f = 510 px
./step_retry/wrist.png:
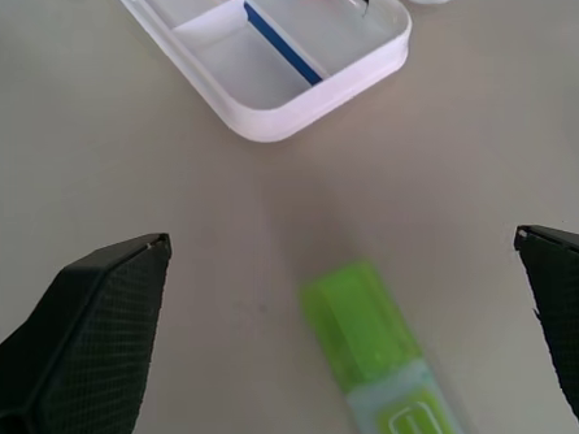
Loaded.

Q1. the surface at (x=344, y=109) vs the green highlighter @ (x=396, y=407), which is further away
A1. the surface at (x=344, y=109)

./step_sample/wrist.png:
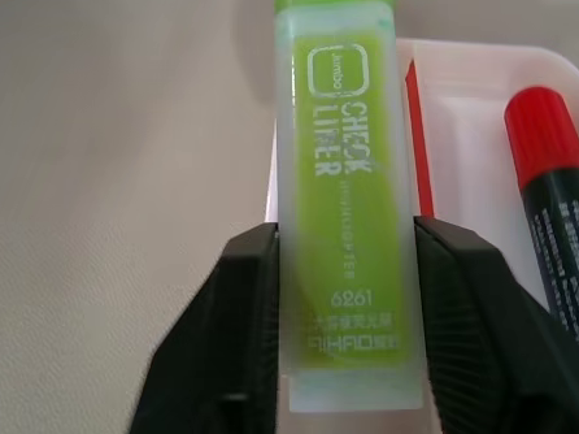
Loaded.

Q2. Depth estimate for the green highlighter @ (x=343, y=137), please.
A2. 9.6 centimetres

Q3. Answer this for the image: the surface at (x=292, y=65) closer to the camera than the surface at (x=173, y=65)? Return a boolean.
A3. true

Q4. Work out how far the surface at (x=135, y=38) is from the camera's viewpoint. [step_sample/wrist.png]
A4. 17.7 centimetres

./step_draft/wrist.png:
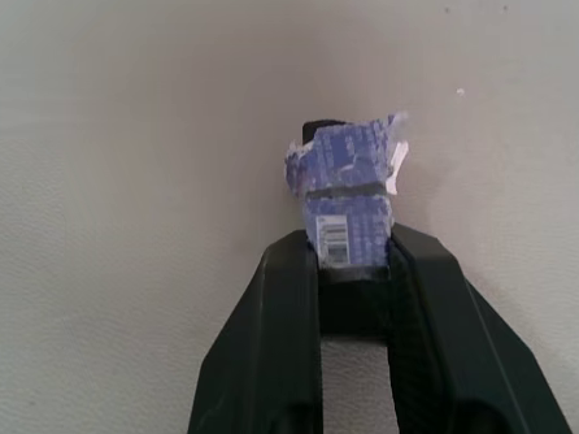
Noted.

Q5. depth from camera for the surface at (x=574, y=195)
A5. 10.8 centimetres

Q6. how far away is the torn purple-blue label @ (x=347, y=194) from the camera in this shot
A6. 9.1 centimetres

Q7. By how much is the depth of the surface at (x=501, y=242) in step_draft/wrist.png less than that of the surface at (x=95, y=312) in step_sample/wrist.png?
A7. 2.5 centimetres

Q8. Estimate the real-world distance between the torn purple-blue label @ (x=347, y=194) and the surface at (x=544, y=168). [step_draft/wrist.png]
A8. 5.1 centimetres

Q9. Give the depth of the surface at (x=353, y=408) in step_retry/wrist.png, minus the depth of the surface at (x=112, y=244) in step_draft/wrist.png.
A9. 5.5 centimetres

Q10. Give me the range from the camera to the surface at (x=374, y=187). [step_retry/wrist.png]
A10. 19.5 centimetres

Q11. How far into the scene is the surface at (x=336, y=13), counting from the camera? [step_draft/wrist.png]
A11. 13.1 centimetres

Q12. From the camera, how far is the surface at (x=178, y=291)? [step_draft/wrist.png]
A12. 10.3 centimetres

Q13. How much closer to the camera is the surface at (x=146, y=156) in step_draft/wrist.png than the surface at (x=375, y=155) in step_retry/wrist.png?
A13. 8.5 centimetres

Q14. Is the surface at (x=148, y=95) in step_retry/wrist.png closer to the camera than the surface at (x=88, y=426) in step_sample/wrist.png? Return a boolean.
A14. false

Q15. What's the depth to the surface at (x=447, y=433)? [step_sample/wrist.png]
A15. 7.7 centimetres

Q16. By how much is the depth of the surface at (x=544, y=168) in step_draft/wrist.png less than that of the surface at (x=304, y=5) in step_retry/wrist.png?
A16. 12.4 centimetres

